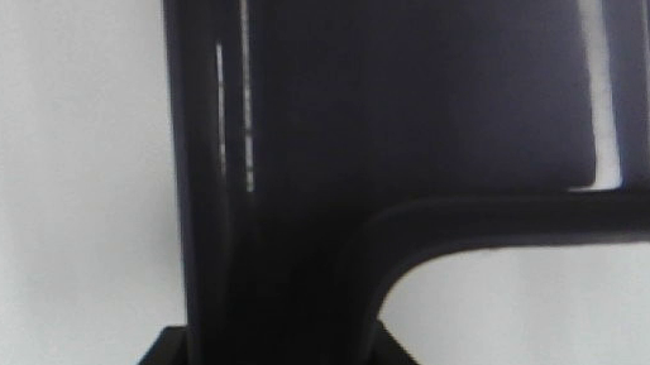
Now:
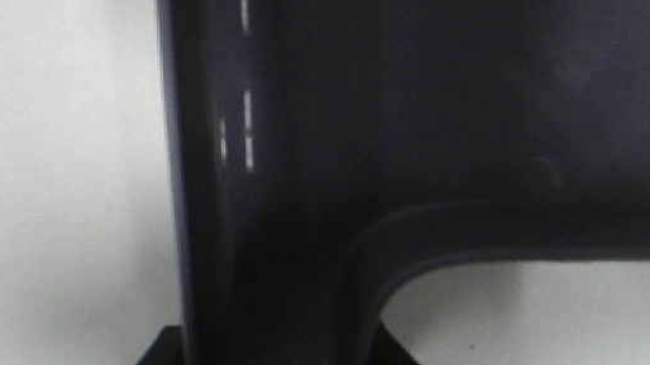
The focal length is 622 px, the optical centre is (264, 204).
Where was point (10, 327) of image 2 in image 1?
out of view
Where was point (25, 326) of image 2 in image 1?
out of view
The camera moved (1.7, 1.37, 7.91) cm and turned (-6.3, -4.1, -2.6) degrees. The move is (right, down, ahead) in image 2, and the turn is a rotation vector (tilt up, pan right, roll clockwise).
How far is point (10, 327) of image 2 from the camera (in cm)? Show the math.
In image 1: out of view, so can't triangulate
Estimated depth ≈ 12.8 cm
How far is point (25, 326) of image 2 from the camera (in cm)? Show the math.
In image 1: out of view, so can't triangulate
Estimated depth ≈ 12.8 cm
